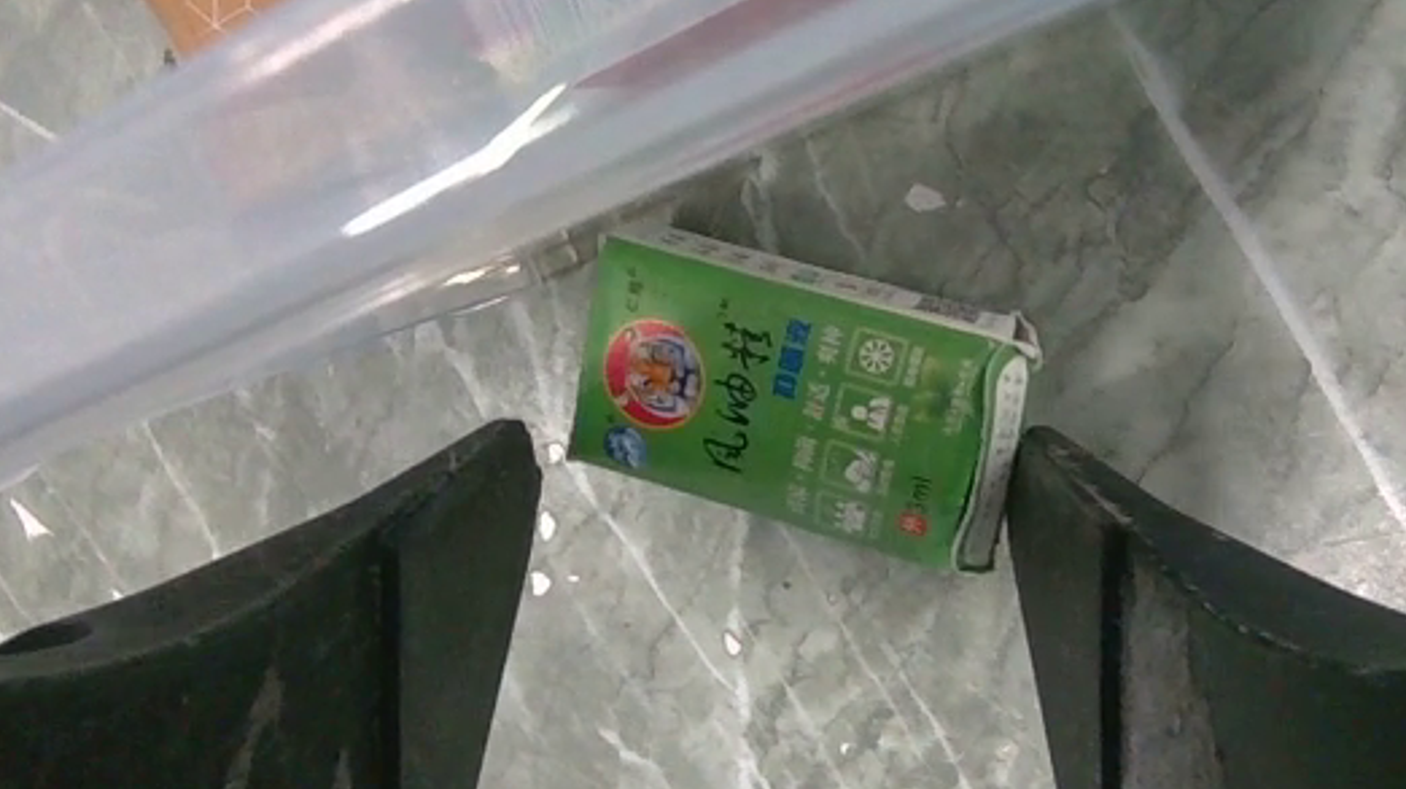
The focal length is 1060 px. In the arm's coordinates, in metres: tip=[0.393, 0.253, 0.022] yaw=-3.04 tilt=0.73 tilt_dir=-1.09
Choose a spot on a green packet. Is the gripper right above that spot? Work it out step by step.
Green packet: at (787, 391)
Going straight down, the gripper lands at: (790, 443)
Offset right in the picture ≈ 0.003 m
Offset up in the picture ≈ 0.011 m
Picture right, in the arm's axes = (cos(yaw), sin(yaw)) = (cos(-3.04), sin(-3.04)) = (-0.995, -0.101)
Picture up, in the arm's axes = (-sin(yaw), cos(yaw)) = (0.101, -0.995)
Move = offset right × picture right + offset up × picture up = 0.003 × (-0.995, -0.101) + 0.011 × (0.101, -0.995) = (-0.002, -0.011) m
Target = tip + move = (0.393, 0.253) + (-0.002, -0.011) = (0.391, 0.242) m
Length of the move = √((-0.002)² + (-0.011)²) = 0.011 m
Lined up (within 0.02 m)? 0.011 < 0.02, so yes
